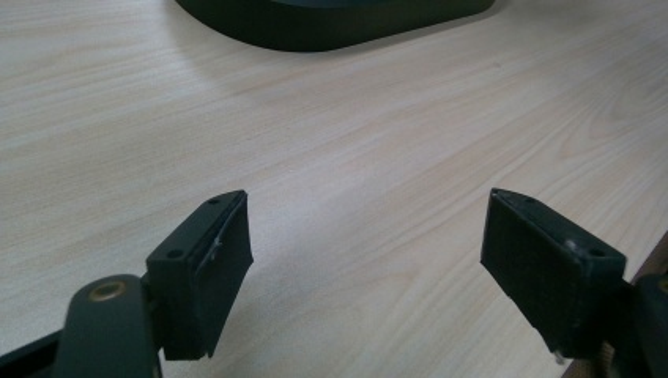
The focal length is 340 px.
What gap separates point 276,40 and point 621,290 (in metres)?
0.185

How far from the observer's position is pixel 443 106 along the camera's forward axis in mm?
212

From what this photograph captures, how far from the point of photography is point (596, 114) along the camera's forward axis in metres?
0.253

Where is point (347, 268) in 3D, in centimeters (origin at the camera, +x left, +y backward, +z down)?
(-0.6, -14.6, 3.4)

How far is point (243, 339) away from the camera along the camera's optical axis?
12.3 centimetres

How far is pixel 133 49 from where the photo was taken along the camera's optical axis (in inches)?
6.76

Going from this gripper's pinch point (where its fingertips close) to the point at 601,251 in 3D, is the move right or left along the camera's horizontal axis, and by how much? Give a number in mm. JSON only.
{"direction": "right", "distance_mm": 42}

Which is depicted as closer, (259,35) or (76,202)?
(76,202)

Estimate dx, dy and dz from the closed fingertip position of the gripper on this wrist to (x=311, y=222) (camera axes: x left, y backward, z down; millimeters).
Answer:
(20, -38, 7)

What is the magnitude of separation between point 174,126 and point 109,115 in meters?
0.027

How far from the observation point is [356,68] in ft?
0.682

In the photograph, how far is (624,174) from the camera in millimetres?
226

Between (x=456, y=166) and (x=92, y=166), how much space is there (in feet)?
0.573

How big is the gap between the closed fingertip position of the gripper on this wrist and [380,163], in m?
0.069

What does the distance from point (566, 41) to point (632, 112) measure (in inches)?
3.20

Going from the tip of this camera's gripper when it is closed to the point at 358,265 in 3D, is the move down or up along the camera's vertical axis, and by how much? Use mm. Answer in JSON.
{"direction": "down", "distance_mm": 25}

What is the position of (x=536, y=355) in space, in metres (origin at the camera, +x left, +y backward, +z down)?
(-0.089, -0.149, 0.073)

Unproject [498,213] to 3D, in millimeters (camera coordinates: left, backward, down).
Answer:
(-43, -90, 6)

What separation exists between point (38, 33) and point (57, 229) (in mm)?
104

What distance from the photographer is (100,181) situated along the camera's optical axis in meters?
0.137

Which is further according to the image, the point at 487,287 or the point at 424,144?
the point at 424,144

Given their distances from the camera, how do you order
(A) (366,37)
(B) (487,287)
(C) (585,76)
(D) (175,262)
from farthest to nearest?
(C) (585,76)
(A) (366,37)
(B) (487,287)
(D) (175,262)

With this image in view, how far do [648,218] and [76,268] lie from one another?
0.300 m

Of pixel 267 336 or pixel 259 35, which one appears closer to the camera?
pixel 267 336

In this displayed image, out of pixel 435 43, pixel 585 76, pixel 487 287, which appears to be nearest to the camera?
pixel 487 287

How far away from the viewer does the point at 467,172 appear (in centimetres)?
19.0

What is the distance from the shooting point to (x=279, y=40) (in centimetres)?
19.2
